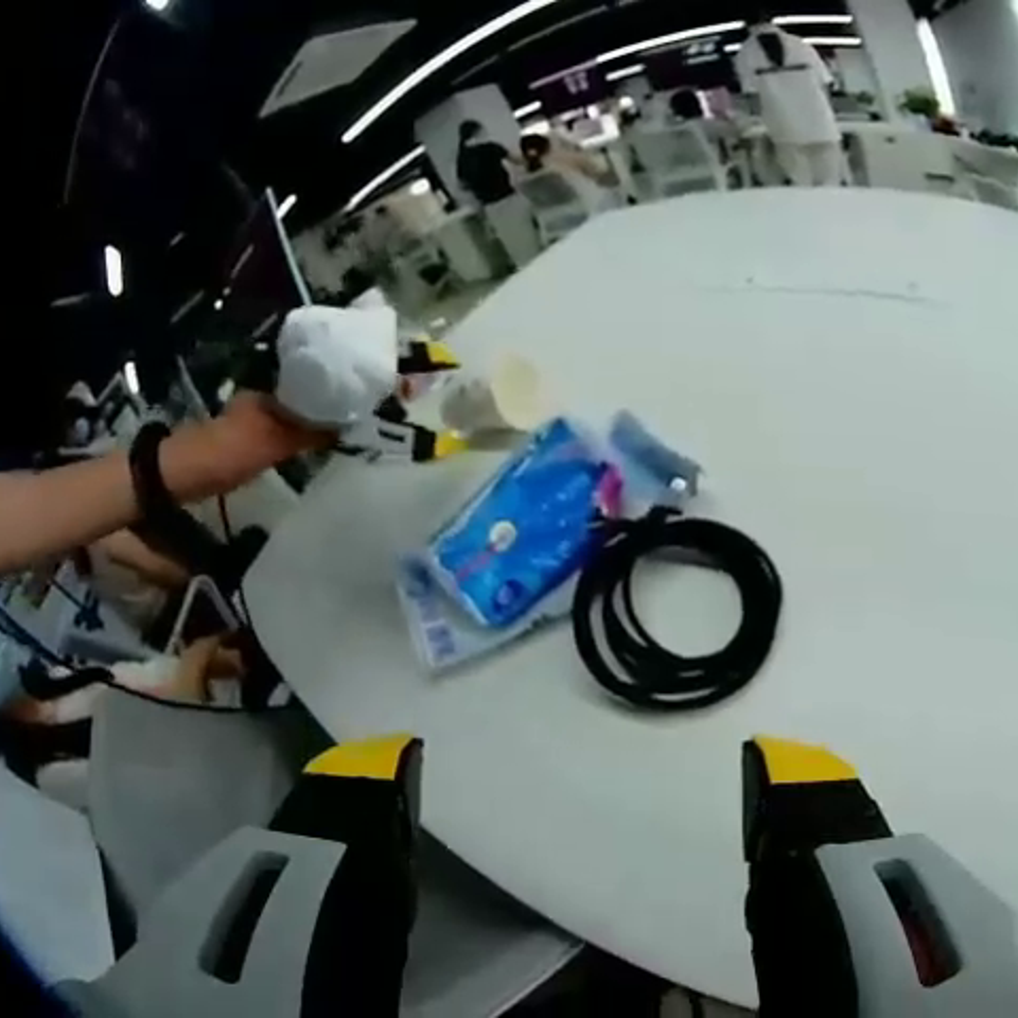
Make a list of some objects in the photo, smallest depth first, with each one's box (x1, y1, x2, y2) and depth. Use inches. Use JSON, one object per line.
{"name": "black coiled cable", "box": [573, 509, 783, 710], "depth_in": 9.0}
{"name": "blue plastic packet", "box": [426, 418, 624, 628], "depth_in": 11.4}
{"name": "white paper cup", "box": [441, 354, 547, 435], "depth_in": 15.3}
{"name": "white office chair", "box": [630, 123, 730, 199], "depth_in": 77.0}
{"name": "white office chair", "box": [515, 168, 594, 246], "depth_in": 88.9}

